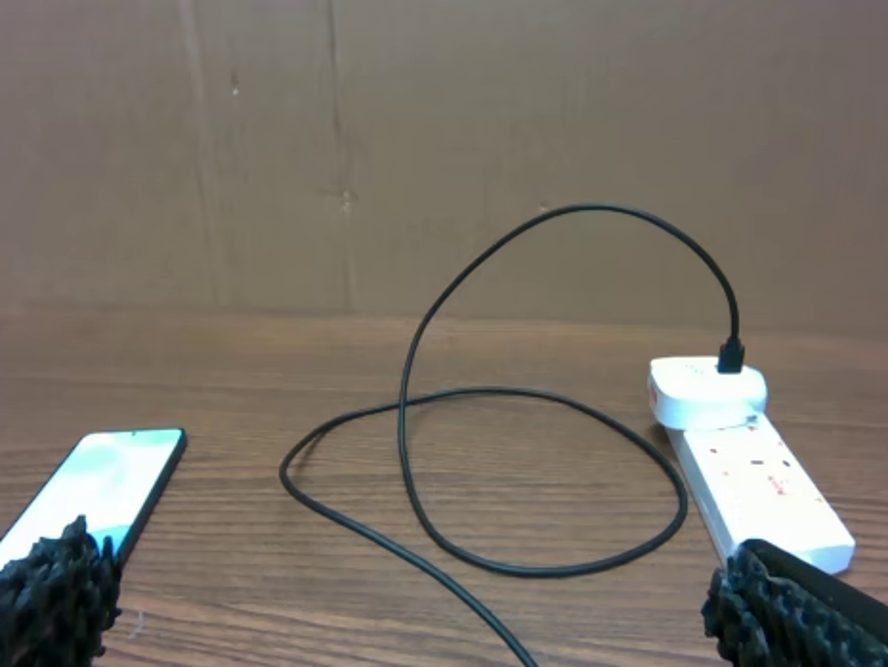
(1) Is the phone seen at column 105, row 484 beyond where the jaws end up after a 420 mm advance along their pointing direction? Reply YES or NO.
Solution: NO
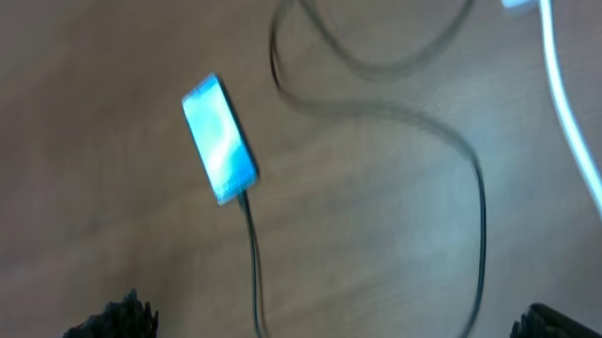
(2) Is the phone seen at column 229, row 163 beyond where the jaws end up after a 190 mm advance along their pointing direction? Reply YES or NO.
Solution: YES
